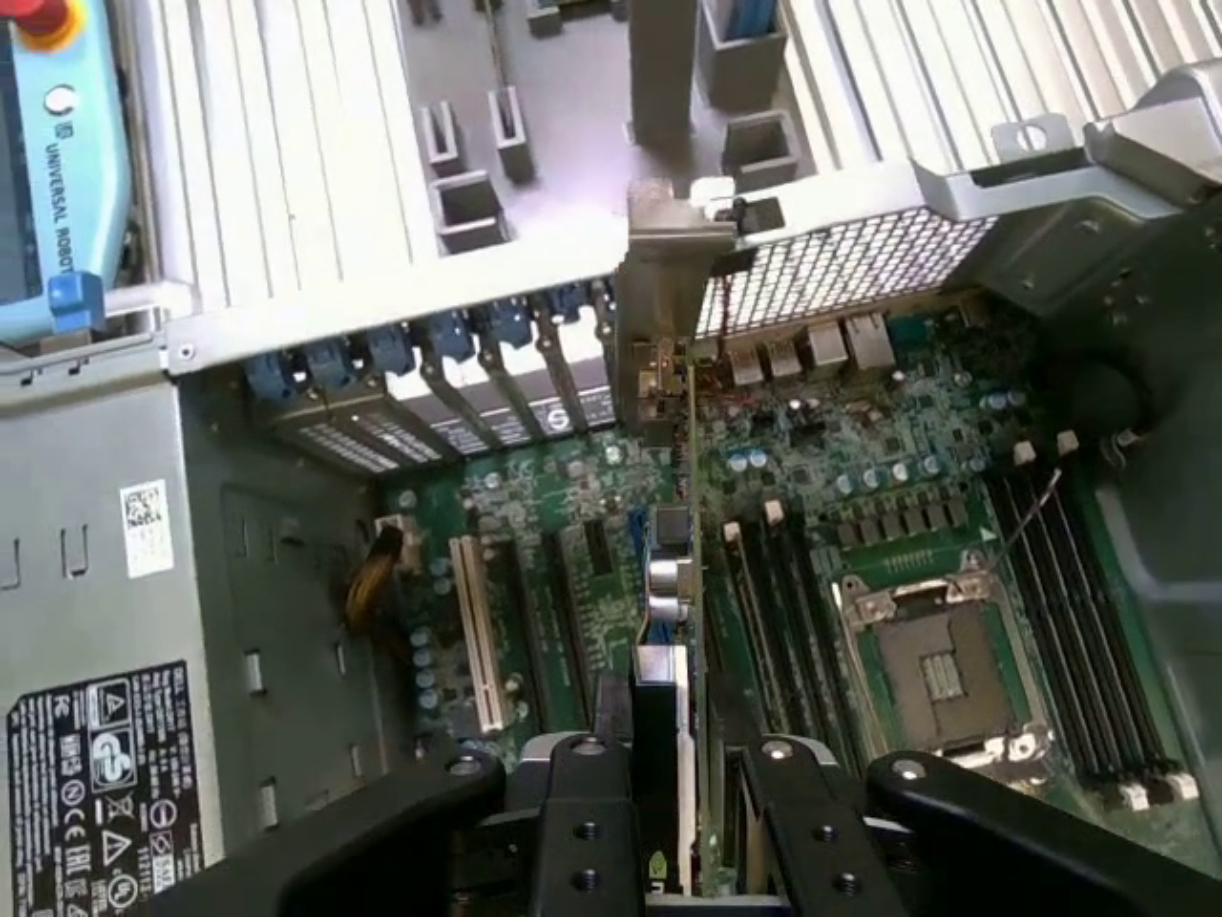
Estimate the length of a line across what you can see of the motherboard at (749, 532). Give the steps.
Actual size ≈ 33.7 cm
Edge pixels: (396, 479), (1126, 590)
Size in pixels = √((1126 - 396)² + (590 - 479)²) = 738 px
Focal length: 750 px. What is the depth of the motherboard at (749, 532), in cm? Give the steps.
Distance from the camera = focal length × actual size / size in pixels = 750 × 33.7 / 738 = 34.2 cm
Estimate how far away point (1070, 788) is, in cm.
31.6
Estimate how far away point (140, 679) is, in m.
0.200
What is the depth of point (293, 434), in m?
0.270
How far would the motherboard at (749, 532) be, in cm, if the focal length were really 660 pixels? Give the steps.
Distance from the camera = focal length × actual size / size in pixels = 660 × 33.7 / 738 = 30.1 cm
